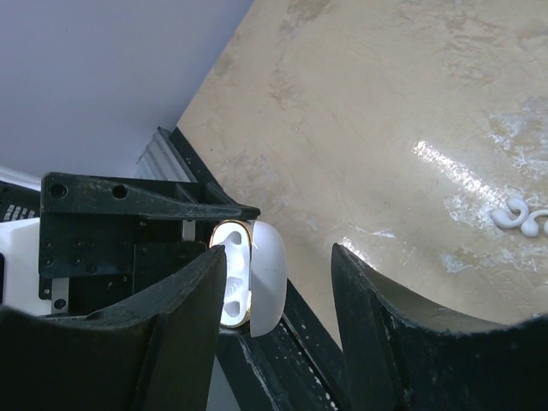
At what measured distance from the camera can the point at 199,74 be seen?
674 millimetres

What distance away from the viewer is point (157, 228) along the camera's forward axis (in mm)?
225

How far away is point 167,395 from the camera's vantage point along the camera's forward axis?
0.07m

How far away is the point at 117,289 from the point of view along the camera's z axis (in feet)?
0.70

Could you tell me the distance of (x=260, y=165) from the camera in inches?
19.32

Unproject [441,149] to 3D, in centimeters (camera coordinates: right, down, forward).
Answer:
(15.9, -6.1, 33.2)

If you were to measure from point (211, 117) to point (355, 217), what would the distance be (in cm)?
35.1

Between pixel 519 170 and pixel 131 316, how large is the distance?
1.065ft

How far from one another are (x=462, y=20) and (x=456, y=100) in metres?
0.09

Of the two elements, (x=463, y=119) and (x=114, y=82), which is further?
(x=114, y=82)

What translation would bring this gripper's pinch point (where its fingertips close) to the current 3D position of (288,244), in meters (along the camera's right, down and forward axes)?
(0.012, 0.024, 0.275)

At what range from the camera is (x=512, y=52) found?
31.1 cm

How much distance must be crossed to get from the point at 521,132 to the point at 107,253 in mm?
342

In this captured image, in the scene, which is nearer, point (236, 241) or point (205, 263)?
point (205, 263)

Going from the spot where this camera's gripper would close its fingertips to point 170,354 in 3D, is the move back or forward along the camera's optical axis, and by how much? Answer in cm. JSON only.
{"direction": "back", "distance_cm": 7.4}

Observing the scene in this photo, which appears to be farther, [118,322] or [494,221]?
[494,221]

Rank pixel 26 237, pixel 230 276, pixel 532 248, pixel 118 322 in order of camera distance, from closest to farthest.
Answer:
pixel 118 322 → pixel 230 276 → pixel 26 237 → pixel 532 248

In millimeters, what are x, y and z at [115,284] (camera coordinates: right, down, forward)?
(-106, 47, 214)

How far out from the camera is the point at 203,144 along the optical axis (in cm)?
59.8

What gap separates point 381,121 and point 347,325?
31.9 cm

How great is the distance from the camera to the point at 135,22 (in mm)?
567

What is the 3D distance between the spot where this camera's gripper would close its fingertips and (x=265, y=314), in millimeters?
34

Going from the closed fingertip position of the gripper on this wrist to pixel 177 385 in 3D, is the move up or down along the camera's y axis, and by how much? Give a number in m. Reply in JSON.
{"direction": "down", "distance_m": 0.024}

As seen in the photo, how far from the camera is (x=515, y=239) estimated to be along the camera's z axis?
0.28m

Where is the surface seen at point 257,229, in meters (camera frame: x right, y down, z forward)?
(-0.011, 0.009, 0.163)

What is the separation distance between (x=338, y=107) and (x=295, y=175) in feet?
0.34

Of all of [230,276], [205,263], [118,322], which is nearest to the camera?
[118,322]
